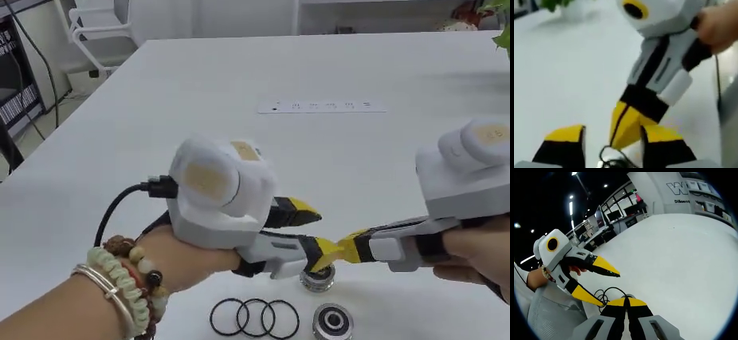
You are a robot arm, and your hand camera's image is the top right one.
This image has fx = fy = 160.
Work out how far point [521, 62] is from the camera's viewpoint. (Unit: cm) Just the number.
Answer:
39.7
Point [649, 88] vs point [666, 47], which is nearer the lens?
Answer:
point [649, 88]
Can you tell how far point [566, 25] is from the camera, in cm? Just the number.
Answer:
68.0
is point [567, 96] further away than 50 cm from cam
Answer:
no
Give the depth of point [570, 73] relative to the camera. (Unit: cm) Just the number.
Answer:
35.3
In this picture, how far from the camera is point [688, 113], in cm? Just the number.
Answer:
25.3
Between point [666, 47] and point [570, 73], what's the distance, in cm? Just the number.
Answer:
25.1
